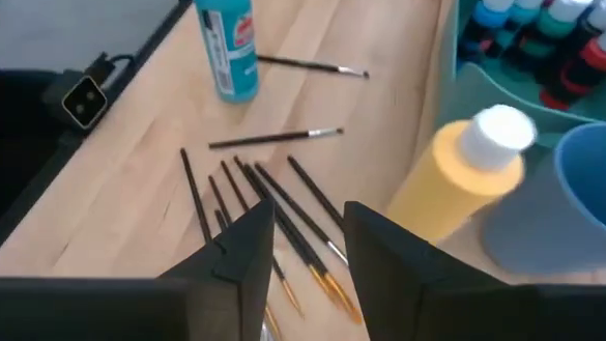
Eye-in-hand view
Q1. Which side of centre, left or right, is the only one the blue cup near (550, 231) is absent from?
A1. Left

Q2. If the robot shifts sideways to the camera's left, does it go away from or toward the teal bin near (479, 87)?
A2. Away from

